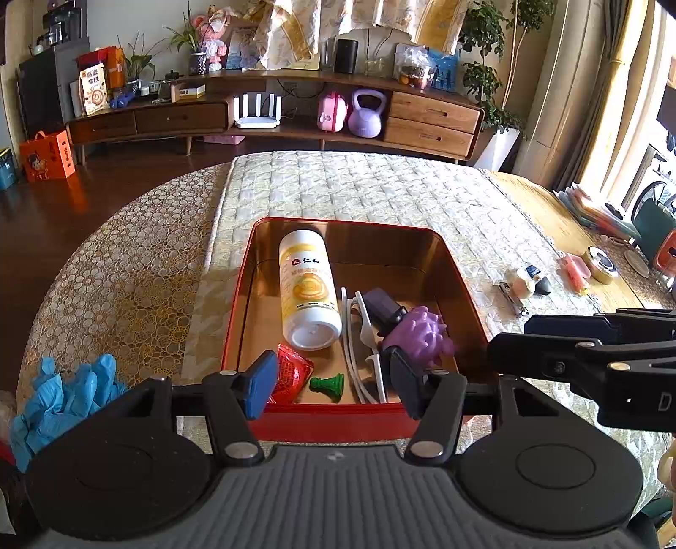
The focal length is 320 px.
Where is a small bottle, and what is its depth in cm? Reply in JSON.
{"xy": [311, 317], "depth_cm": 22.4}
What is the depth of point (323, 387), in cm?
22.8
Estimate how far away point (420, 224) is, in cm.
42.3
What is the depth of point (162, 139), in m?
1.70
